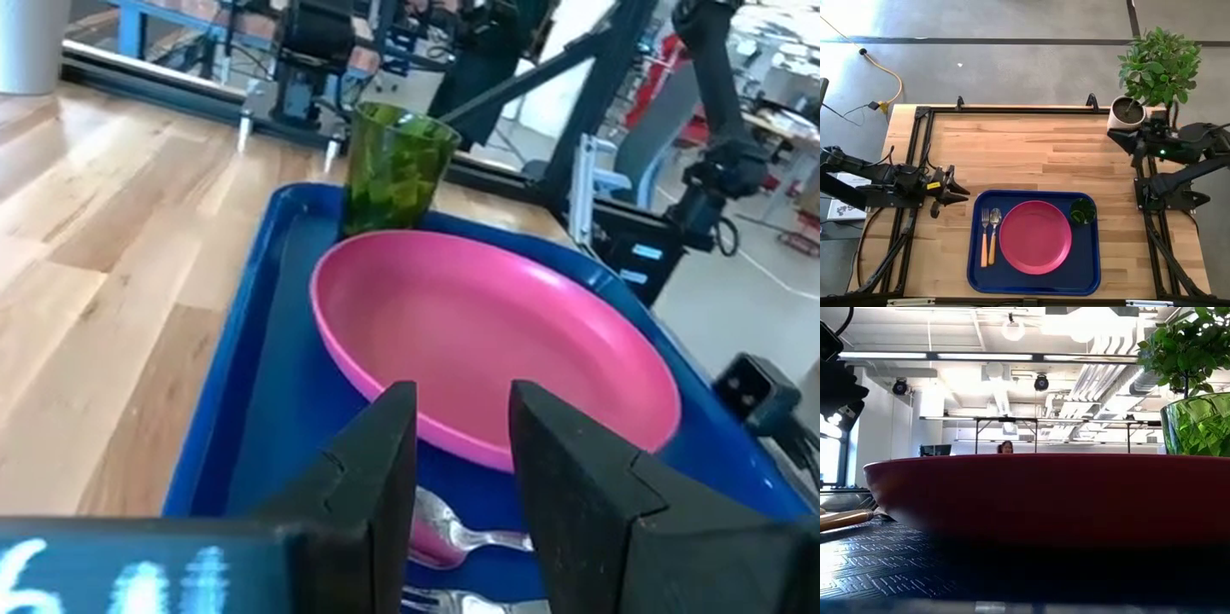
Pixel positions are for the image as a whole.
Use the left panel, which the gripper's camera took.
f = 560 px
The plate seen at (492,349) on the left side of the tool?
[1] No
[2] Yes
[1]
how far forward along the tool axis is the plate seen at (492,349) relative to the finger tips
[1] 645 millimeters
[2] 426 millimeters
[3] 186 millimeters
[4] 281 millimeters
[4]
